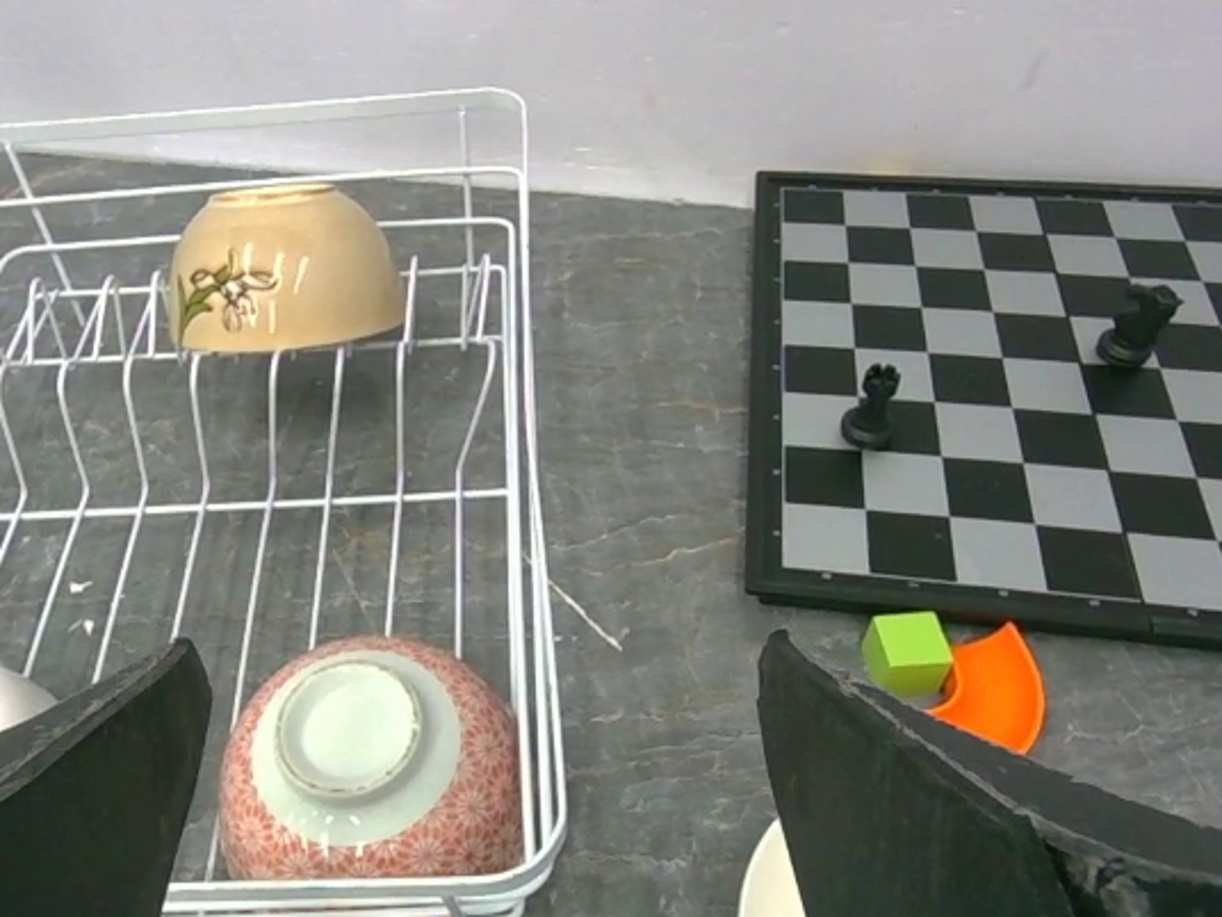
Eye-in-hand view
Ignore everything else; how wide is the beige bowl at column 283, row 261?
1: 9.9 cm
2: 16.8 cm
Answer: 1
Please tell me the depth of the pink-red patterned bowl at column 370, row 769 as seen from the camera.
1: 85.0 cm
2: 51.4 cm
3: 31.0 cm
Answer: 3
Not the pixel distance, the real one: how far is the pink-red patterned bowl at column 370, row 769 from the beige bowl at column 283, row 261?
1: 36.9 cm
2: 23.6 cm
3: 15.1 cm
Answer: 2
